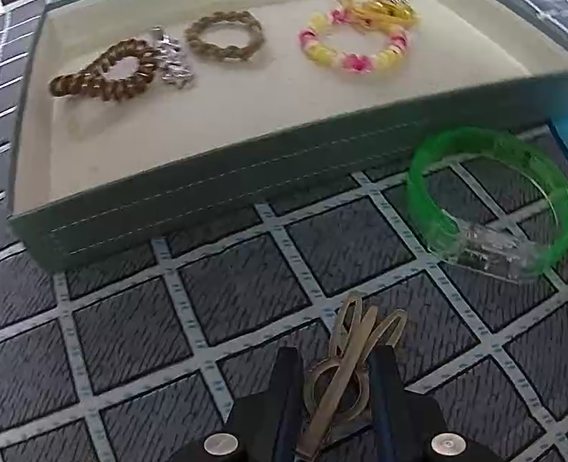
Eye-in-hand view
Tell which is farther away: pixel (58, 363) or pixel (300, 161). Tell me briefly.
Probably pixel (300, 161).
Could you work out the distance between pixel (285, 387) and pixel (300, 161)? Tell me briefly.
Straight line: 3.6 inches.
Is pixel (292, 212) in front of pixel (285, 387), as seen from the camera? (Y/N)
N
Compute the depth of pixel (200, 369) in camera coordinates. Tell me briefly.
Estimated at 5.3 inches.
Distance of pixel (385, 82) from camera < 4.3 inches? (Y/N)
N
please estimate depth for pixel (131, 150)
Tell me briefly.
I'd estimate 7.6 inches.
